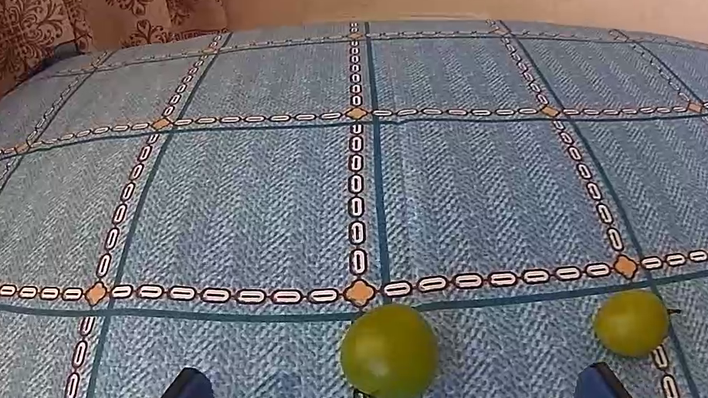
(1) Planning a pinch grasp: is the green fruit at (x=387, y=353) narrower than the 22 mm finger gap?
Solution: No.
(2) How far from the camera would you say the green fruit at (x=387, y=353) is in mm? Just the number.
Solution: 156
